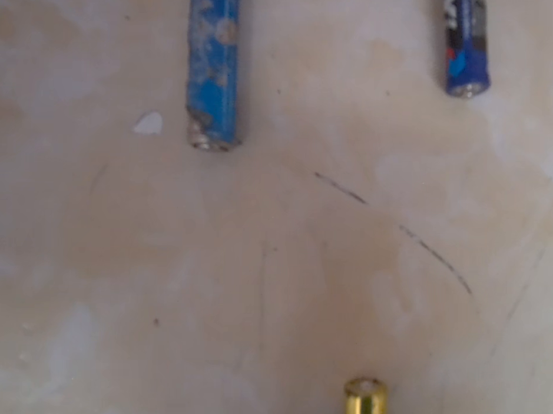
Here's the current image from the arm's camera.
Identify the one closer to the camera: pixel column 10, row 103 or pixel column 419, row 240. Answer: pixel column 419, row 240
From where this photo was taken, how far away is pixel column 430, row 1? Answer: roughly 10 cm
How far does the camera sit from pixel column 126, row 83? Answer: roughly 11 cm
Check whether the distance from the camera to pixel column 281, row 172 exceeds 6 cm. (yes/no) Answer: yes
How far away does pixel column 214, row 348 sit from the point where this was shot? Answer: roughly 10 cm
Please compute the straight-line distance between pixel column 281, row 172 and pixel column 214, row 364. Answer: roughly 5 cm
